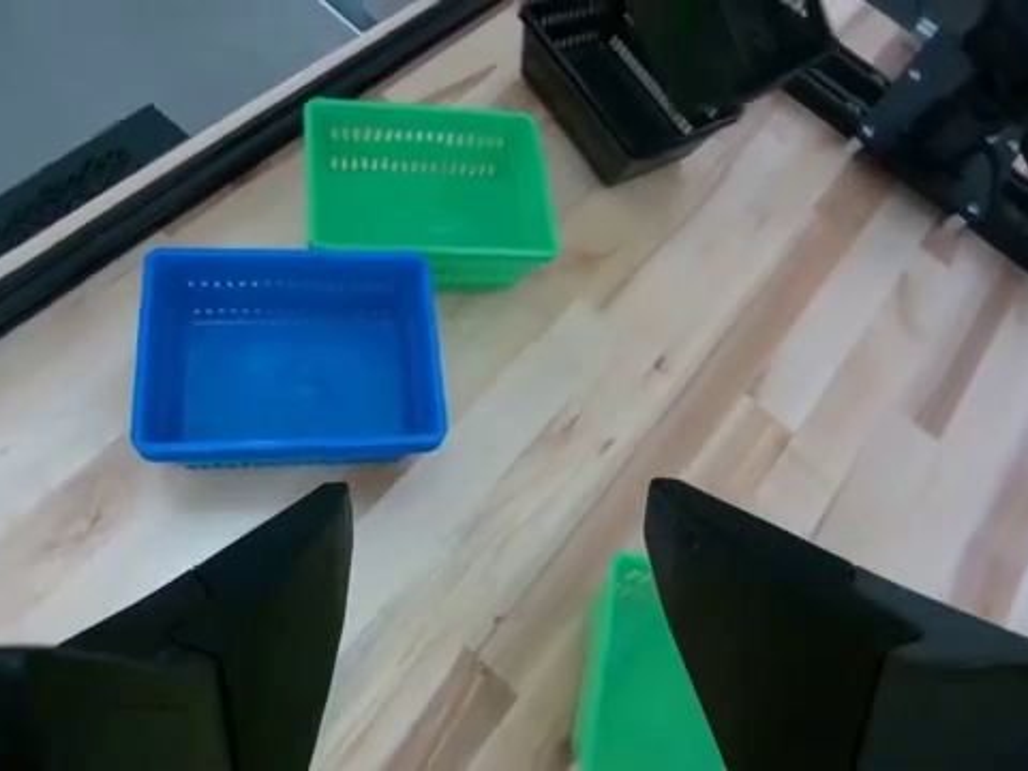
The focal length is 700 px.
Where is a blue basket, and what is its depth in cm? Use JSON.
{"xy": [288, 375], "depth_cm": 42.0}
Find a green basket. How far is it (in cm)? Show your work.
Pixel: (425, 180)
Edge pixels: (309, 187), (551, 205)
Size in pixels = sqrt((551 - 309)^2 + (205 - 187)^2) = 243 px
Actual size: about 16.9 cm
Depth = focal length * actual size / size in pixels = 700 * 16.9 / 243 = 48.7 cm
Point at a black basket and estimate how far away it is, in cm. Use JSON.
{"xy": [635, 131], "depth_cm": 50.6}
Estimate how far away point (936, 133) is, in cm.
59.6
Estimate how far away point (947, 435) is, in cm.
51.5
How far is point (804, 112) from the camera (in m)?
0.635
